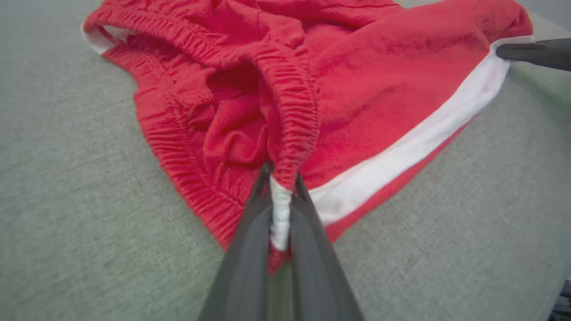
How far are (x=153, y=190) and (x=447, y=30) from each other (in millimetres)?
213

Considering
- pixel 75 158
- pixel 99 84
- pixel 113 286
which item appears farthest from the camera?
pixel 99 84

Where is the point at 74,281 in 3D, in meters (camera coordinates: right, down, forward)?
(-0.081, 0.049, 0.080)

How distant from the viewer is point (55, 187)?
95 mm

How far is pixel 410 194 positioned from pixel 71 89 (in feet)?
0.68

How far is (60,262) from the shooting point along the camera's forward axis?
0.269ft

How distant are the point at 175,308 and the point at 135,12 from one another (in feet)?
0.57

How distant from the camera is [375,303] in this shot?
0.10 m

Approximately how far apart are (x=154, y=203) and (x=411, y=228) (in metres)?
0.13

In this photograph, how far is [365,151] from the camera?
0.13 m

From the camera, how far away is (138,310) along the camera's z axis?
0.257 feet

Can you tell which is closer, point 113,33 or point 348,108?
point 348,108

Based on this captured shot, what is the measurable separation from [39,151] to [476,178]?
24.3cm

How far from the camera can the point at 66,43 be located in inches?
5.91

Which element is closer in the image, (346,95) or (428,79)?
(346,95)

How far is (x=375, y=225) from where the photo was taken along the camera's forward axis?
0.11 meters

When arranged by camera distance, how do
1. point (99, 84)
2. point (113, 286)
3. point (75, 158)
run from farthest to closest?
point (99, 84) > point (75, 158) > point (113, 286)

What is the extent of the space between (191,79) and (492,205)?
19.2cm

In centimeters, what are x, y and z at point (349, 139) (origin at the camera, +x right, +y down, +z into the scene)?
(3.7, -0.8, 12.5)

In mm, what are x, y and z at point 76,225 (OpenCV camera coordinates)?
(-88, 30, 89)

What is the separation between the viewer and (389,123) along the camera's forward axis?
0.13 metres

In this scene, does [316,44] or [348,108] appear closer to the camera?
[348,108]

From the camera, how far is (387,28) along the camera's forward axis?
0.14 metres
